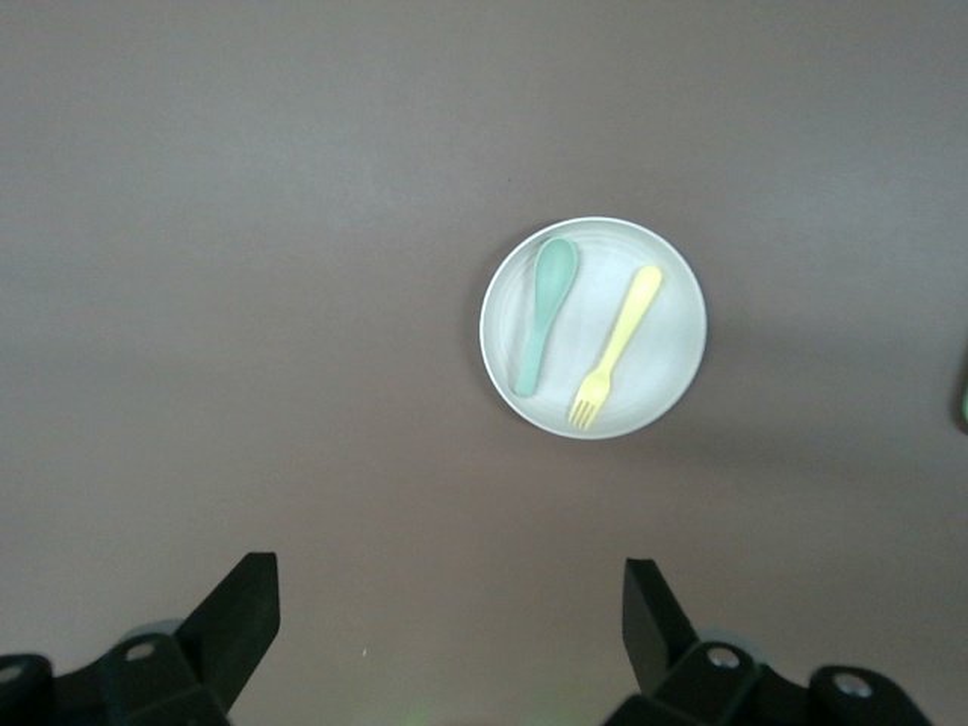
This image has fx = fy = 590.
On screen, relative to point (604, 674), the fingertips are higher.
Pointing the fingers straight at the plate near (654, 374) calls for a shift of 16.5 cm to the right and 2.4 cm up.
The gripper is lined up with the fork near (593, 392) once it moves 10.8 cm to the right and 0.7 cm up.
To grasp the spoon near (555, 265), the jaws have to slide right.
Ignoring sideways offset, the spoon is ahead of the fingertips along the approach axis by 37.1 cm.
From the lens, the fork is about 55.1 cm away.
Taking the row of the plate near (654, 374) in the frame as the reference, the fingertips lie below it.
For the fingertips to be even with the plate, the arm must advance 39.0 cm.
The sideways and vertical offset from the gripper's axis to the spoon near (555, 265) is 6.9 cm to the right and 12.3 cm up.
